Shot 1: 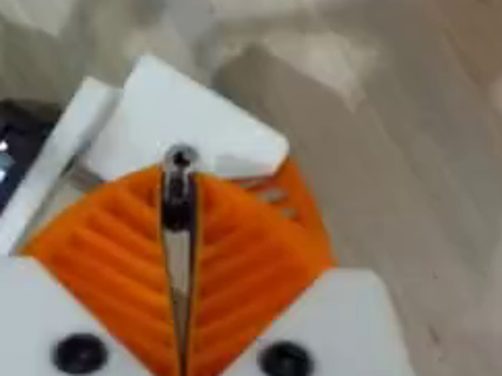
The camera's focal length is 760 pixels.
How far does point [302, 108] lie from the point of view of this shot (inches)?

15.3

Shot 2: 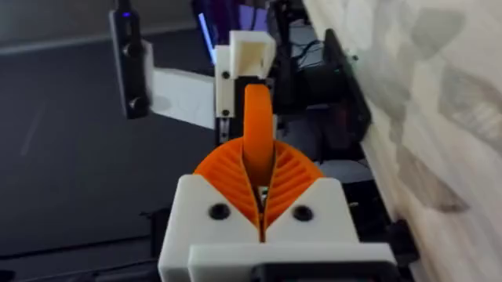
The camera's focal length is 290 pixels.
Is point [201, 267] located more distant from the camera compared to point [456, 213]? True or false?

False

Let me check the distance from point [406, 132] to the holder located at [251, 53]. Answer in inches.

7.5

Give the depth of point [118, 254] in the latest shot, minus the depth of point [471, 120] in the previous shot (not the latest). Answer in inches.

62.5

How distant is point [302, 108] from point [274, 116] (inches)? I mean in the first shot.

0.6

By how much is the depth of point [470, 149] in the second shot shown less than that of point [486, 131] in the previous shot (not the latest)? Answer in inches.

6.2

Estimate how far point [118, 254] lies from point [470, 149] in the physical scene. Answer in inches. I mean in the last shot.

86.9

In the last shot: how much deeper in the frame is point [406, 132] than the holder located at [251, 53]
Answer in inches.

2.6

